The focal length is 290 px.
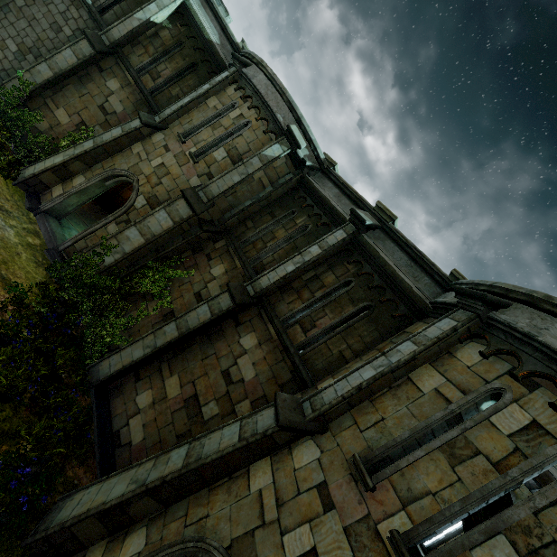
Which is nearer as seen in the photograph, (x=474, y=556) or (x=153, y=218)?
(x=474, y=556)

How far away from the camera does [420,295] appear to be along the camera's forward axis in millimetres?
7537

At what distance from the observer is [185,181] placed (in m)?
10.9

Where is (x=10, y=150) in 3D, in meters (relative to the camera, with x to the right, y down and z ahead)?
(-10.93, -5.22, 11.73)

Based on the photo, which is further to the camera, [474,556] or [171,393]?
[171,393]

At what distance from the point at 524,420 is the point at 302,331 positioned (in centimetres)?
516

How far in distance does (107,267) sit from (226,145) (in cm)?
617

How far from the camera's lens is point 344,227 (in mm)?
9154

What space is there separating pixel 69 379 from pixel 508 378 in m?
10.3

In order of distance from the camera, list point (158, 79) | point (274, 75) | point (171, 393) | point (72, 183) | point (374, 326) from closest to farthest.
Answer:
point (374, 326), point (171, 393), point (274, 75), point (72, 183), point (158, 79)

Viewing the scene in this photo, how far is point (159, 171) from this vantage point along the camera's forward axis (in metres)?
10.9

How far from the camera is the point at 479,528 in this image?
352cm

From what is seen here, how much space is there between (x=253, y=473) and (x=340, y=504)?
178 cm

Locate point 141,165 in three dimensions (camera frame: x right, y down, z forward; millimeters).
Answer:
(-5241, -4307, 11014)

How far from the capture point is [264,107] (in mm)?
10767

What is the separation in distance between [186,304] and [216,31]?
11978 millimetres

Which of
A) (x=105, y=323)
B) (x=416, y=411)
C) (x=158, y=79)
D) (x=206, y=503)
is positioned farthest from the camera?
(x=158, y=79)

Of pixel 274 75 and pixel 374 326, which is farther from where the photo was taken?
pixel 274 75

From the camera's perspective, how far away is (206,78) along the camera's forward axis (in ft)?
42.5

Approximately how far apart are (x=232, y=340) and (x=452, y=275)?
637 cm

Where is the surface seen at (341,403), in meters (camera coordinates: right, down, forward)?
(1.20, 2.38, 5.49)

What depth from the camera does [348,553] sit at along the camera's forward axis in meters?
3.85

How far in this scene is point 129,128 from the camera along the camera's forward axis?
11194mm
